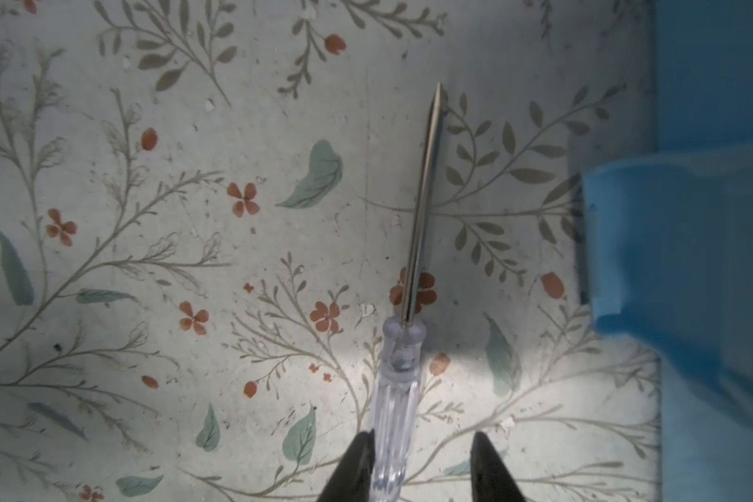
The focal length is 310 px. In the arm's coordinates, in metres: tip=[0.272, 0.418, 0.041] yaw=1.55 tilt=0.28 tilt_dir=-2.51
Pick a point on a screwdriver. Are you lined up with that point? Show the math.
Screwdriver: at (396, 392)
Spot straight below the gripper: (431, 389)
Error right in the picture ≈ -0.013 m
Error up in the picture ≈ 0.001 m
Picture right, in the arm's axes = (cos(yaw), sin(yaw)) = (cos(1.55), sin(1.55)) = (0.021, 1.000)
Picture up, in the arm's axes = (-sin(yaw), cos(yaw)) = (-1.000, 0.021)
Move = error right × picture right + error up × picture up = -0.013 × (0.021, 1.000) + 0.001 × (-1.000, 0.021) = (-0.001, -0.013) m
Target = tip + move = (0.272, 0.418) + (-0.001, -0.013) = (0.271, 0.405) m
Distance to move = √((-0.001)² + (-0.013)²) = 0.013 m
Lined up (within 0.02 m)? 0.013 < 0.02, so yes
